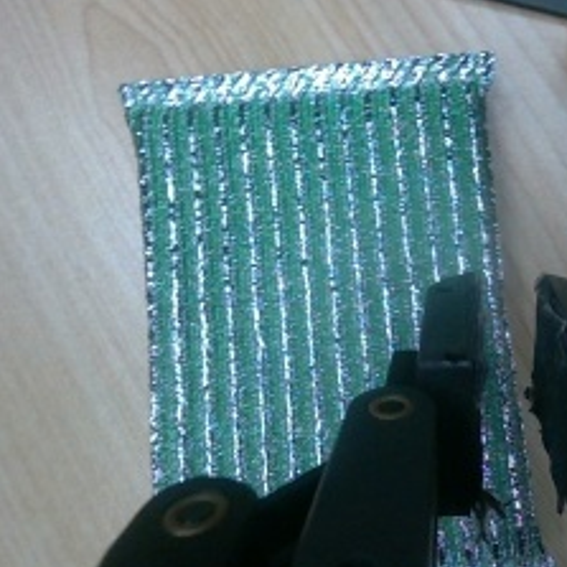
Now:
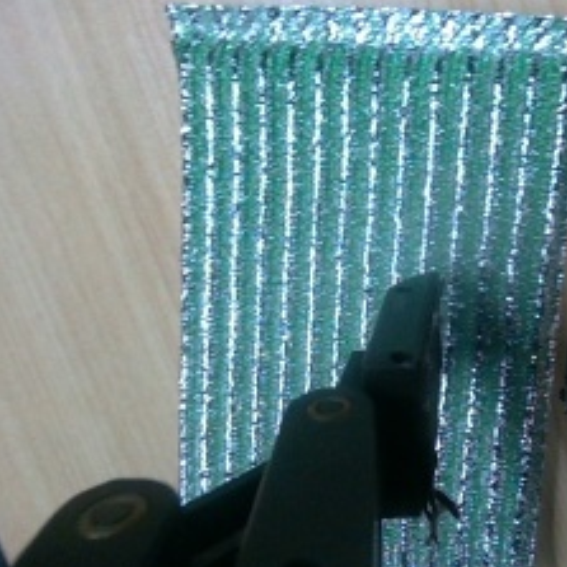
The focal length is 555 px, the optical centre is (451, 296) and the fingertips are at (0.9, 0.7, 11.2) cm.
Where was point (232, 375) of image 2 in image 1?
[208, 400]
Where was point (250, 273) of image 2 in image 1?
[219, 296]
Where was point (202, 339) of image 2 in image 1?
[174, 369]
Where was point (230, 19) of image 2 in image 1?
[180, 88]
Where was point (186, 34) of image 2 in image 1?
[139, 104]
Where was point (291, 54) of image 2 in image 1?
[239, 106]
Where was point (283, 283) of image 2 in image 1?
[253, 298]
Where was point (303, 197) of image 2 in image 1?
[264, 218]
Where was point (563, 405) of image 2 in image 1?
[527, 404]
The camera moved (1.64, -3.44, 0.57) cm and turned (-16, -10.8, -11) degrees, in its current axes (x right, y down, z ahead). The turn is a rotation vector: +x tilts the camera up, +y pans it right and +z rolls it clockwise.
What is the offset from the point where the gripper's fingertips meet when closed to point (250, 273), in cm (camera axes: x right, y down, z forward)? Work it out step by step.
Same point in image 1: (219, 296)
Lens distortion: small
Without the rotation = (219, 296) rotated by (16, 10.8, 11) degrees = (345, 107)
Disparity in y = 107 − 273 = -166 px
Pixels from centre = 107 − 296 = -189 px
Depth = (focal length × move down − pixels from centre × move ahead) / disparity = (555 × (-3.44) − (-189) × 0.57) / (-166) = (-1909.2 − (-107.73)) / (-166) = -1801.47 / (-166) = 10.9 cm
Right of the camera = (x − centre x) × depth / focal length = (250 − 451) × 10.9 / 555 = -3.9 cm
Down from the camera = (y − centre y) × depth / focal length = (273 − 296) × 10.9 / 555 = -0.5 cm
From the fingertips = (right, down, depth) − fingertips = (-3.9, -0.5, 10.9) − (0.9, 0.7, 11.2) = (-4.8, -1.2, -0.3) cm
Would closing now pinch that exact spot? maybe
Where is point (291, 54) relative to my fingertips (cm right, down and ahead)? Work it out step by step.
Same point in image 1: (239, 106)
Lens distortion: small
Without the rotation = (239, 106) rotated by (16, 10.8, 11) degrees = (388, -108)
Disparity in y = -108 − 54 = -162 px
Pixels from centre = -108 − 296 = -404 px
Depth = (focal length × move down − pixels from centre × move ahead) / disparity = (555 × (-3.44) − (-404) × 0.57) / (-162) = (-1909.2 − (-230.28)) / (-162) = -1678.92 / (-162) = 10.4 cm
Right of the camera = (x − centre x) × depth / focal length = (291 − 451) × 10.4 / 555 = -3.0 cm
Down from the camera = (y − centre y) × depth / focal length = (54 − 296) × 10.4 / 555 = -4.5 cm
From the fingertips = (right, down, depth) − fingertips = (-3.0, -4.5, 10.4) − (0.9, 0.7, 11.2) = (-3.9, -5.2, -0.8) cm
Would closing now pinch that exact spot? no
